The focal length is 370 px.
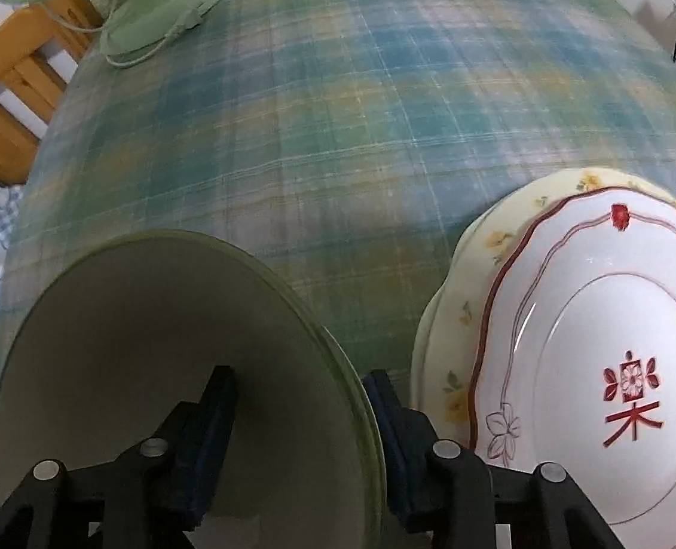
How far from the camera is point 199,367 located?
0.378 feet

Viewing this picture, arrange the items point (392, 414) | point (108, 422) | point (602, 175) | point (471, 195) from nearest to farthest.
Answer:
point (392, 414) → point (108, 422) → point (602, 175) → point (471, 195)

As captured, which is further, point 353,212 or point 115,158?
point 115,158

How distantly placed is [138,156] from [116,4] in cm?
28.6

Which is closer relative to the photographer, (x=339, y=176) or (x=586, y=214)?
(x=586, y=214)

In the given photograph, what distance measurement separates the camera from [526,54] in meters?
0.23

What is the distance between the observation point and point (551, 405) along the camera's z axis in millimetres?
124

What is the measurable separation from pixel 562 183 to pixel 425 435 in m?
0.13

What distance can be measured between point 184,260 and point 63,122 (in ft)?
1.11

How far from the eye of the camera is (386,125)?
0.21 metres

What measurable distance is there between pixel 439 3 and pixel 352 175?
0.739 feet

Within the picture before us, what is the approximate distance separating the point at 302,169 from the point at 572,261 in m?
0.15

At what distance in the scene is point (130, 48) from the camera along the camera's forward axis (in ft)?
0.98

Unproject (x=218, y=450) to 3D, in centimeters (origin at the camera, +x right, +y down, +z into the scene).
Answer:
(-2.9, 4.5, 8.2)

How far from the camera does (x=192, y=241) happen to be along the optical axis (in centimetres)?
8.8

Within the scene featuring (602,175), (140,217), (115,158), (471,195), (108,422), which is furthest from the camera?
(115,158)

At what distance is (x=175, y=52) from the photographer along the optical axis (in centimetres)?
28.4

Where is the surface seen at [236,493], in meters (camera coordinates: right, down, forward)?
(-0.034, 0.077, 0.110)

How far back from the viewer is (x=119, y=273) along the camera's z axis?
3.81 inches

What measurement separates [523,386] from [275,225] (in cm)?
14.6

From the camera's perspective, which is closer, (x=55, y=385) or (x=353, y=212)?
(x=55, y=385)

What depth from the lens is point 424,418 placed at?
0.09m

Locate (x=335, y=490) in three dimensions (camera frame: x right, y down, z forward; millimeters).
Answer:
(1, 58, 88)
